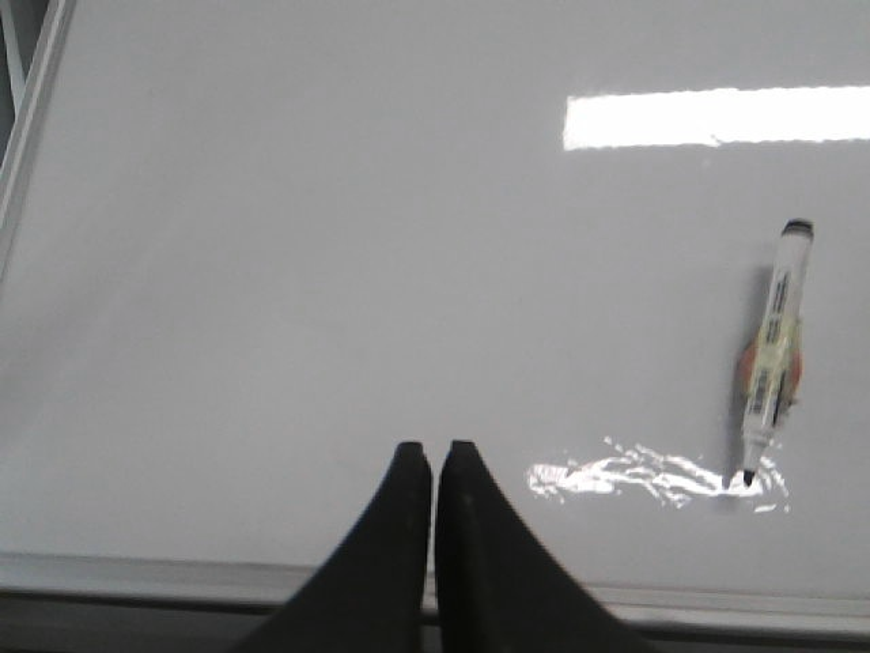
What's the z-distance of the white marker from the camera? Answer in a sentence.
The distance between the lens and the white marker is 34.1cm.
